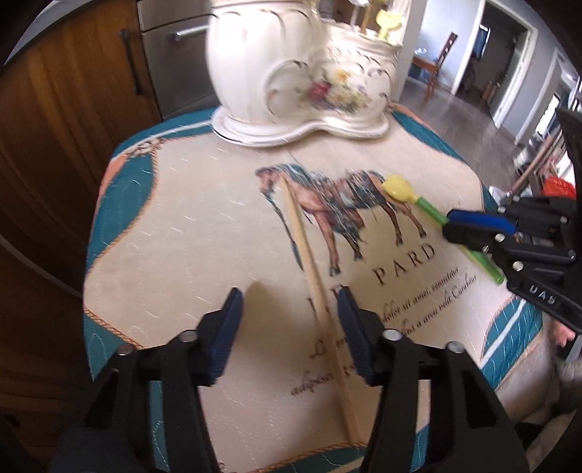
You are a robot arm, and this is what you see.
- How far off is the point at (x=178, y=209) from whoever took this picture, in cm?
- about 15.6 cm
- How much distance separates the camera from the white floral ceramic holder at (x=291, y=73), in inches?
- about 4.8 in
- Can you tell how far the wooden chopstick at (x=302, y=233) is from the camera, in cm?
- about 15.2 cm
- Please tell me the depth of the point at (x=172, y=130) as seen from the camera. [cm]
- about 20.3 cm
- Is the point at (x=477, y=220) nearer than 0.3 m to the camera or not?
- yes
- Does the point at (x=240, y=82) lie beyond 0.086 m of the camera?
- yes
